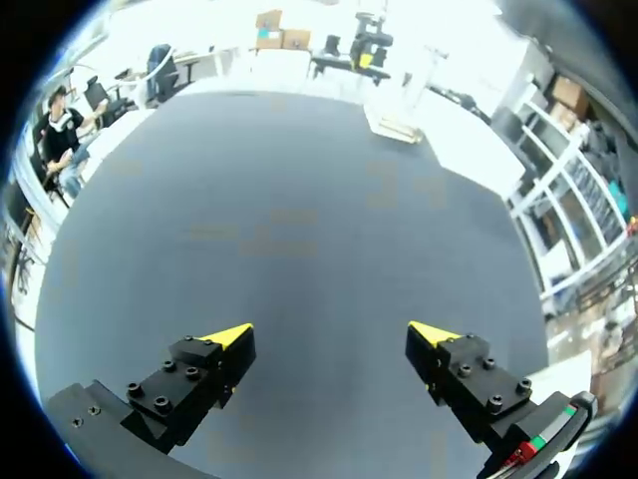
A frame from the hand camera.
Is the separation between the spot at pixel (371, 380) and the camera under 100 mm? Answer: no
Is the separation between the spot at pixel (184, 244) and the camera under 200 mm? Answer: no
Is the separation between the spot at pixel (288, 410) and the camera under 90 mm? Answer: no
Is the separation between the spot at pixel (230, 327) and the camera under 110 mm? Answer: no
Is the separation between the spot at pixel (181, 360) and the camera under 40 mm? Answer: no
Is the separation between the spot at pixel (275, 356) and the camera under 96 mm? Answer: no
